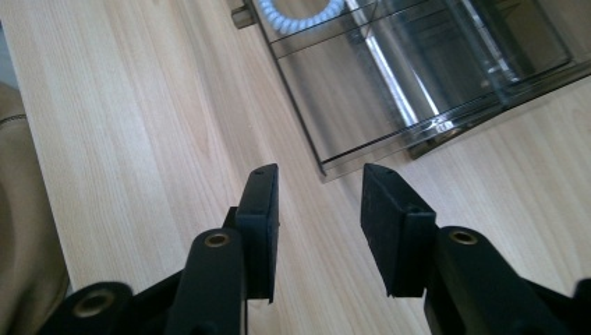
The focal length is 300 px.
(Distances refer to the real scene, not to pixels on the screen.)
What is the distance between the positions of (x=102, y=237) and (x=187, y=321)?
21.5 centimetres

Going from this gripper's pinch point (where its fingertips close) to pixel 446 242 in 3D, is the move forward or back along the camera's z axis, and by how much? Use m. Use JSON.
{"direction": "back", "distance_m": 0.046}

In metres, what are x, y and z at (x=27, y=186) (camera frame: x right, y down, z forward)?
(-0.218, 0.016, 0.244)

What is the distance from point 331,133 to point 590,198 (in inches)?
8.33

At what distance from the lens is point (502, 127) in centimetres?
24.7

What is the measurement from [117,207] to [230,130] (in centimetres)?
10.1

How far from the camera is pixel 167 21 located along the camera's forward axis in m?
0.253

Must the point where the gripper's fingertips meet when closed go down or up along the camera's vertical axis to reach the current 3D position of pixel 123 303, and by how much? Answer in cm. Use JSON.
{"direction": "down", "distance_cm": 1.8}

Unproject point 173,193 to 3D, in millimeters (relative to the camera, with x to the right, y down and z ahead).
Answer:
(-92, 20, 228)

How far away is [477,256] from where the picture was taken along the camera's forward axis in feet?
0.201

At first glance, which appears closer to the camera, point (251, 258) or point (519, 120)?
point (251, 258)

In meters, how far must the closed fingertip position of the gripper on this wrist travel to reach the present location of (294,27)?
0.103

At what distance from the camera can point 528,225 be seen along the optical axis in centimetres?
23.3

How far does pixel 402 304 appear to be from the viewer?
220 millimetres

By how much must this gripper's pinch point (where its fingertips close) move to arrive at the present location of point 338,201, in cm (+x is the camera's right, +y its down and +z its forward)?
(2.4, 2.0, 11.9)

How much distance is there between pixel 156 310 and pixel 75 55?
26.5cm

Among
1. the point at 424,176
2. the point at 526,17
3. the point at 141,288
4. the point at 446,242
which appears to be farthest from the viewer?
the point at 526,17

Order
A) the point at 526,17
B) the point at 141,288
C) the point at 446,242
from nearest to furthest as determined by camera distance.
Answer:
the point at 446,242 < the point at 141,288 < the point at 526,17

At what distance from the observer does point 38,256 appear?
0.236m

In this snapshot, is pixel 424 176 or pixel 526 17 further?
pixel 526 17

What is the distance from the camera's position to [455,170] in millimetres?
239

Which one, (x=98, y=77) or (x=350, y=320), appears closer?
(x=350, y=320)

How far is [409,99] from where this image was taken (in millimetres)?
249

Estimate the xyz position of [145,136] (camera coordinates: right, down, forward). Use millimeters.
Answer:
(-116, -24, 235)

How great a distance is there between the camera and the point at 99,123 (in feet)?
0.771

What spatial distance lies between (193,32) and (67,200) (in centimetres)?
16.3

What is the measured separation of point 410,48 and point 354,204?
0.469ft
